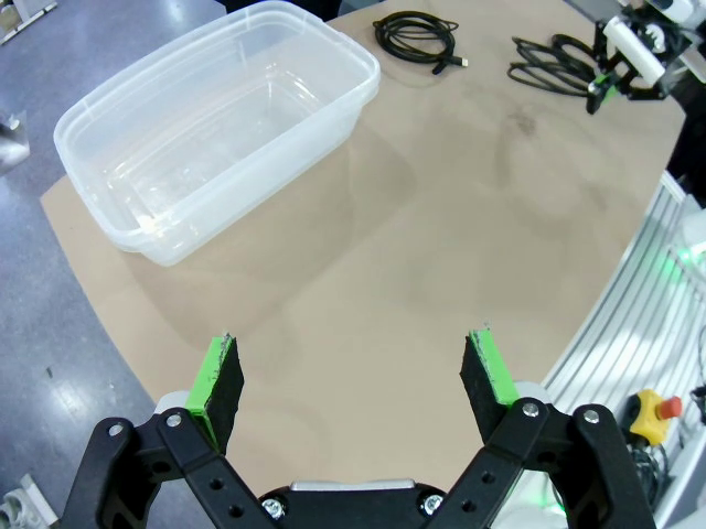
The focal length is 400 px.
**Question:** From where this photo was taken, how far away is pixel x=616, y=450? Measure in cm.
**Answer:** 7.6

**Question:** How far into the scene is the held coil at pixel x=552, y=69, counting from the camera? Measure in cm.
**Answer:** 62.8

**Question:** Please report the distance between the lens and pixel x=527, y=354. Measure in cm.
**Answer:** 42.7

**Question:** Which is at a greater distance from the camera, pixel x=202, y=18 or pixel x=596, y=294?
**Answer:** pixel x=202, y=18

